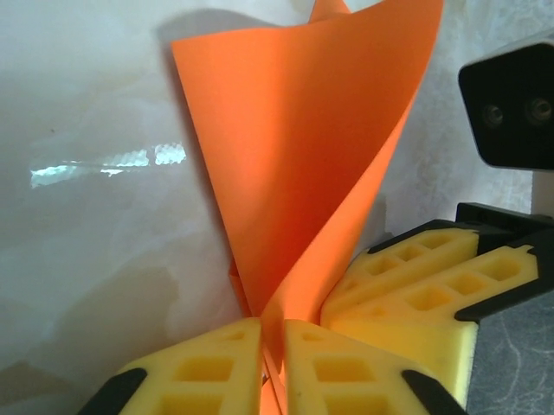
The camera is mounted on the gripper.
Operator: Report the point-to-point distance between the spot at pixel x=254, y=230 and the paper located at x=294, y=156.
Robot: Approximately 2.4 centimeters
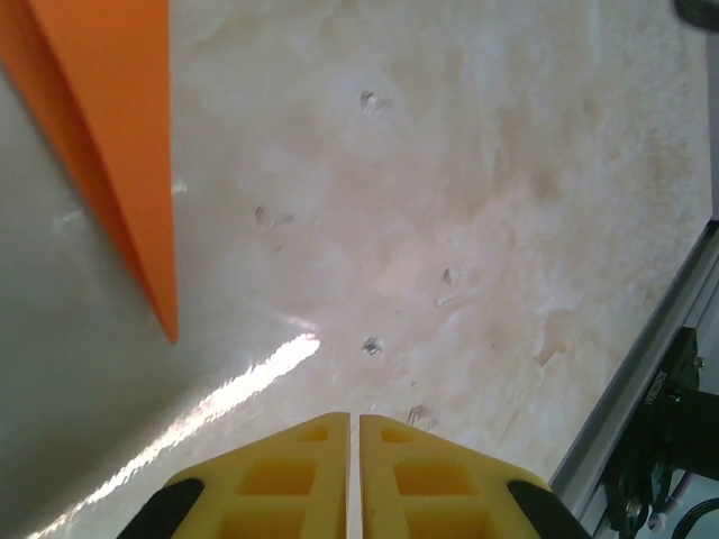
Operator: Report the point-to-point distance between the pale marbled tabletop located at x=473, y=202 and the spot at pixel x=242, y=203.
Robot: Approximately 10.2 centimeters
